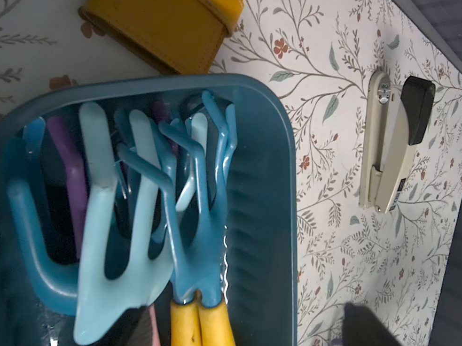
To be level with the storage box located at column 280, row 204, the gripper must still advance 10.9 centimeters.
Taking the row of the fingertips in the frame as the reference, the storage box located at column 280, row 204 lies above it.
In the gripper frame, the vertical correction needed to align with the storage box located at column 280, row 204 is 4.1 centimeters down.
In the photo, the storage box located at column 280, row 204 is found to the right of the gripper.
